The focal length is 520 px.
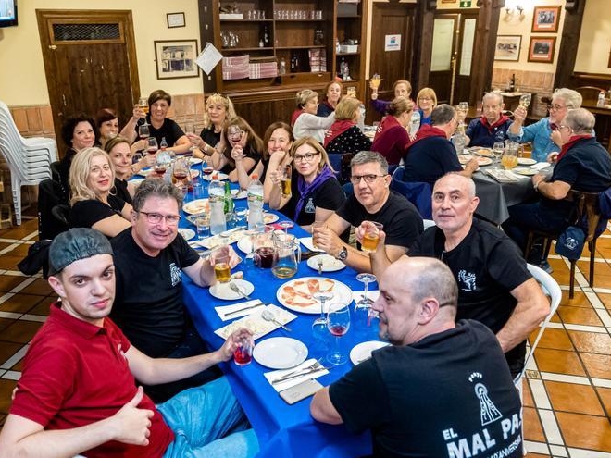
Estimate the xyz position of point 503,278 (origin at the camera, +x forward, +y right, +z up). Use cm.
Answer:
(221, 83, -21)

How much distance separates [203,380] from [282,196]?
174cm

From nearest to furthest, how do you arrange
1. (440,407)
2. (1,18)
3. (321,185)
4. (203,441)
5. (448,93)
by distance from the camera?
(440,407) → (203,441) → (321,185) → (1,18) → (448,93)

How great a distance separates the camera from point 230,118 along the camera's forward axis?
16.1ft

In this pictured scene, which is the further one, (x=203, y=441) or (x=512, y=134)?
(x=512, y=134)

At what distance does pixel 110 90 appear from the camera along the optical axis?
664 cm

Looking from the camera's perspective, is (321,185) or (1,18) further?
(1,18)

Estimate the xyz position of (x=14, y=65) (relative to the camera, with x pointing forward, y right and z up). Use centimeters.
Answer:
(595, -337, 190)

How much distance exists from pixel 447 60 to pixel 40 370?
10630 millimetres

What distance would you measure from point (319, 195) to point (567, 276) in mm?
2507

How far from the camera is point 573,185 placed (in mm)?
4050

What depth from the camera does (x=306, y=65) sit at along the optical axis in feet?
27.5

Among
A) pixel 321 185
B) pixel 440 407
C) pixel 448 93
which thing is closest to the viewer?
pixel 440 407

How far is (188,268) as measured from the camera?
8.25 ft

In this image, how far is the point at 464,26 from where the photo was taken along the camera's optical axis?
402 inches

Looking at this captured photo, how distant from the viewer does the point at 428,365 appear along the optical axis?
1.44 metres

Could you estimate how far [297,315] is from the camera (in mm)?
2217

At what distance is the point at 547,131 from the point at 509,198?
1278 mm

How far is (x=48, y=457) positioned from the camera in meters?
1.43

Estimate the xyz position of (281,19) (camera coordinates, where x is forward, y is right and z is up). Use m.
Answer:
(7.70, -0.35, 3.10)

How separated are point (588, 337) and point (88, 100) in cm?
602

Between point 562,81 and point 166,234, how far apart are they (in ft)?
29.6

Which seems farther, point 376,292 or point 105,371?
point 376,292
